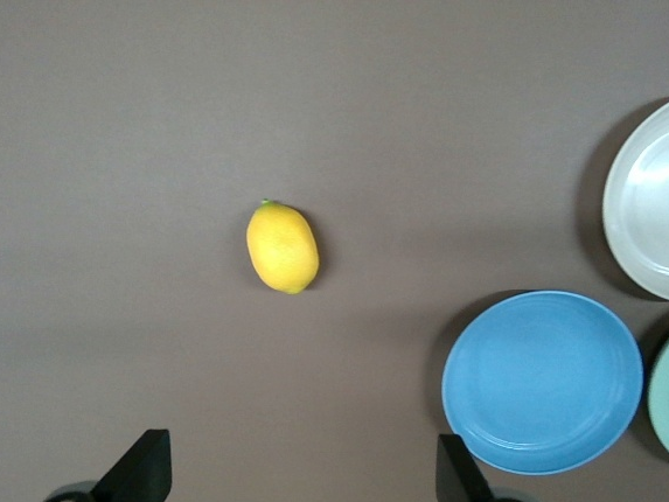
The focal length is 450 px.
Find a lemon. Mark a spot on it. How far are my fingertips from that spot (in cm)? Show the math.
Where the fingertips would meet: pixel (304, 456), depth ≈ 16.4 cm
Lemon: pixel (280, 242), depth ≈ 40.4 cm
Forward = object depth - fingertip depth = 40.4 - 16.4 = 24.0 cm
Right of the fingertips ≈ -3.6 cm
Down from the fingertips ≈ -10.1 cm
Straight-line distance = sqrt(forward^2 + right^2 + down^2) = sqrt(24.0^2 + (-3.6)^2 + (-10.1)^2) = 26.3 cm
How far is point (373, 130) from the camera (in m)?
0.435
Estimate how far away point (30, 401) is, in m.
0.506
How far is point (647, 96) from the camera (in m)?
0.418
